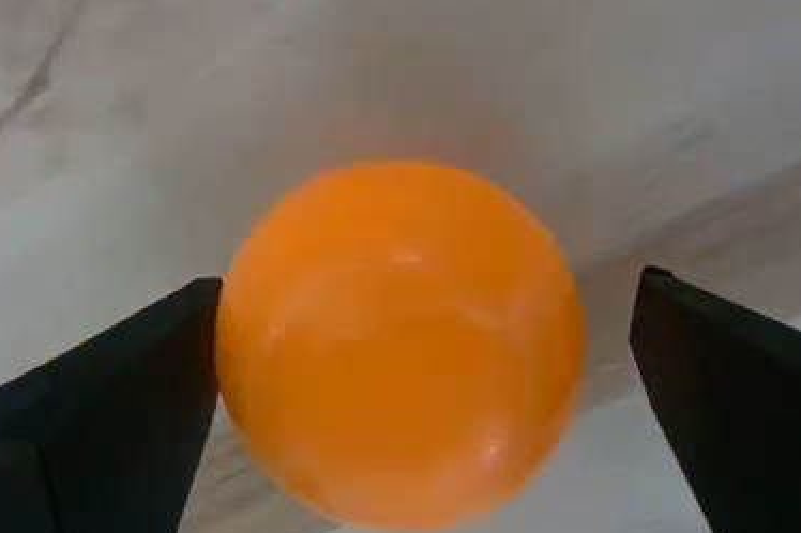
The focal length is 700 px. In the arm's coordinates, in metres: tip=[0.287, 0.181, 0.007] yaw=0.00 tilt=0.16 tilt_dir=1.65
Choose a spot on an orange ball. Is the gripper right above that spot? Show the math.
Orange ball: pixel (399, 343)
Going straight down, the gripper lands at: (424, 305)
Error right in the picture ≈ -0.005 m
Error up in the picture ≈ 0.003 m
Picture right, in the arm's axes = (cos(yaw), sin(yaw)) = (cos(0.00), sin(0.00)) = (1.000, 0.000)
Picture up, in the arm's axes = (-sin(yaw), cos(yaw)) = (0.000, 1.000)
Move = error right × picture right + error up × picture up = -0.005 × (1.000, 0.000) + 0.003 × (0.000, 1.000) = (-0.005, 0.003) m
Goal = tip + move = (0.287, 0.181) + (-0.005, 0.003) = (0.282, 0.184) m
Length of the move = √((-0.005)² + 0.003²) = 0.006 m
Lined up (within 0.02 m)? 0.006 < 0.02, so yes
